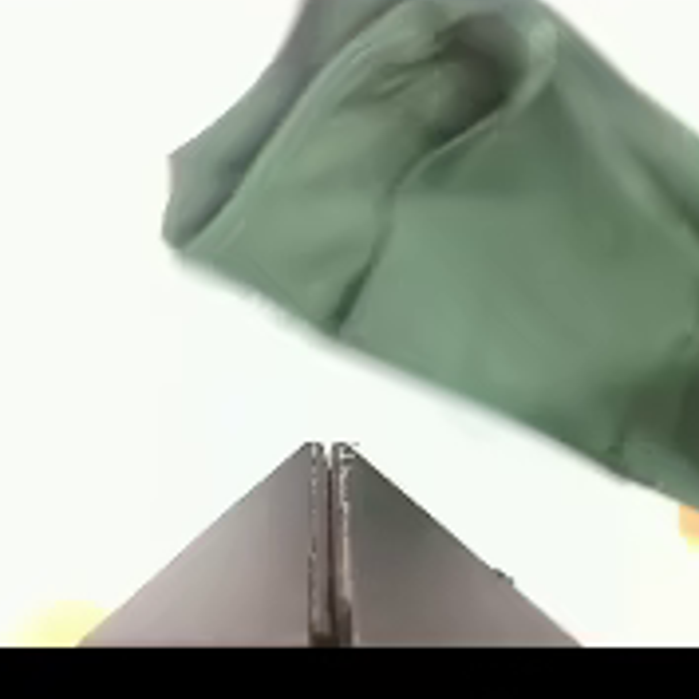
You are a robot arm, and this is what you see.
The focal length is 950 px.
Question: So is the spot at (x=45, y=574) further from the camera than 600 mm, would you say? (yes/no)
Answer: no

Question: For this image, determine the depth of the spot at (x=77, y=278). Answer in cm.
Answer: 31.5 cm

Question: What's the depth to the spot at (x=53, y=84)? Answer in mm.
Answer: 308 mm

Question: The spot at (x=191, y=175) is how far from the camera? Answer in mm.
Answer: 324 mm

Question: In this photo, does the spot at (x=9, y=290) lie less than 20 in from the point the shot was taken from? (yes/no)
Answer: yes

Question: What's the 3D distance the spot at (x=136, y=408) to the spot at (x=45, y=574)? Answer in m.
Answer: 0.062 m

